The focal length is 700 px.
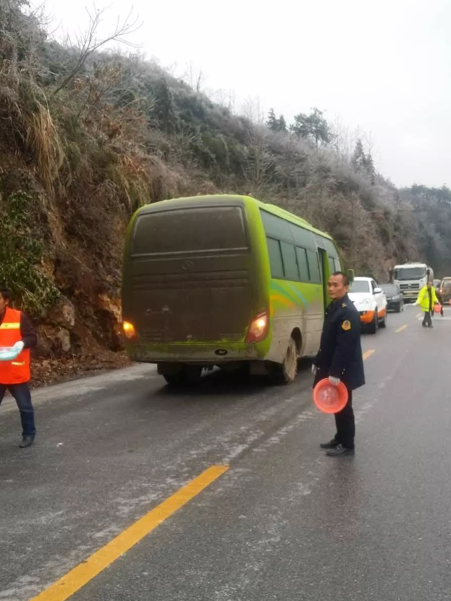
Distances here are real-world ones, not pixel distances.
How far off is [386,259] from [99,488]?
66.7 metres

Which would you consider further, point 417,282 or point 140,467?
point 417,282

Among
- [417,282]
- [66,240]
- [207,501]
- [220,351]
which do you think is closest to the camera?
[207,501]

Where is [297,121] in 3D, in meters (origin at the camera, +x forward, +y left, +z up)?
(76.78, -7.91, 19.69)

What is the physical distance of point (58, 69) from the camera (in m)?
20.4

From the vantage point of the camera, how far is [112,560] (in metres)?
4.01

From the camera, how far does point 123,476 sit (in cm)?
580

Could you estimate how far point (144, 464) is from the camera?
243 inches

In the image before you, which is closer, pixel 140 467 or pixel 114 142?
pixel 140 467

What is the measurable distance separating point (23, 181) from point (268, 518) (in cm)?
1084

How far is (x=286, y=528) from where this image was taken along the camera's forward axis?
449cm

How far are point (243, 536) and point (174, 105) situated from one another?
35.1 meters

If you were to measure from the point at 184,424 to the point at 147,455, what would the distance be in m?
1.49

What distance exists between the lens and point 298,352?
39.0ft

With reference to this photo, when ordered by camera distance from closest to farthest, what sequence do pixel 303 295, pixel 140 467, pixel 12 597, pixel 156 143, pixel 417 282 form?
pixel 12 597 < pixel 140 467 < pixel 303 295 < pixel 156 143 < pixel 417 282

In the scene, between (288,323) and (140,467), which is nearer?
(140,467)

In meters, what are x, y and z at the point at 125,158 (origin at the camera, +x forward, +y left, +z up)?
(18.19, 2.58, 3.69)

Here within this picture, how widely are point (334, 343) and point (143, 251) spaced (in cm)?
450

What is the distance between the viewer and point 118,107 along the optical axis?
23.4 metres

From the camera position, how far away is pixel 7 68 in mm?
14202

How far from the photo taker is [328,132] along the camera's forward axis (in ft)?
253

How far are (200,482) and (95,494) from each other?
829mm

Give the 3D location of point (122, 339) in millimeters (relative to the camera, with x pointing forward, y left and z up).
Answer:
(15696, 2302, -871)
